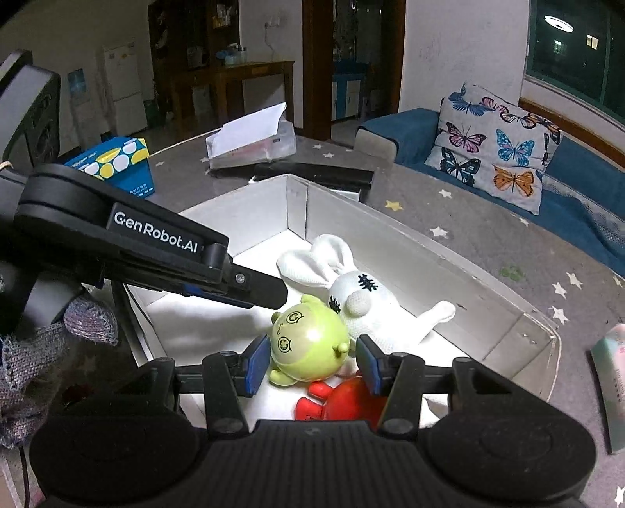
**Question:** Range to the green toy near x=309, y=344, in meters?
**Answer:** Its depth is about 0.155 m.

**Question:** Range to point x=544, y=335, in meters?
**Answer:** Its depth is about 0.141 m.

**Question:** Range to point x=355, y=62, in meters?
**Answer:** Its depth is about 2.700 m.

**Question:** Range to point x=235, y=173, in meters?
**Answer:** Its depth is about 0.444 m.

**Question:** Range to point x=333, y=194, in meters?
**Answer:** Its depth is about 0.246 m.

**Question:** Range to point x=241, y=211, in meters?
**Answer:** Its depth is about 0.268 m.

